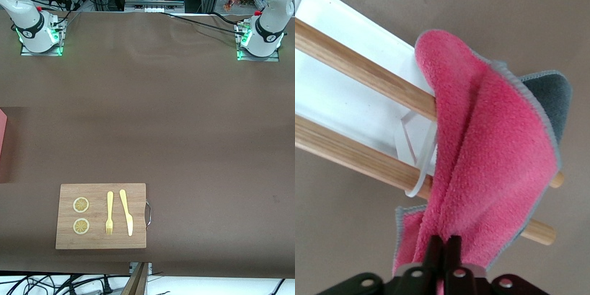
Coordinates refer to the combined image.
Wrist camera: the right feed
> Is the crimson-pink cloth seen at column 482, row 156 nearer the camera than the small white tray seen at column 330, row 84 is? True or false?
True.
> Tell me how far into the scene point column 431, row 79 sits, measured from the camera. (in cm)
Estimated at 18.7 centimeters.
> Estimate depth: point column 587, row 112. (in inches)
13.1 inches, roughly.
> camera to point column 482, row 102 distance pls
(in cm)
Roughly 16.5 centimeters from the viewpoint.
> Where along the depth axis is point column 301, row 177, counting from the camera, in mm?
Depth: 283 millimeters.
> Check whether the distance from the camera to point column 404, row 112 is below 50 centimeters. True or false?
True.
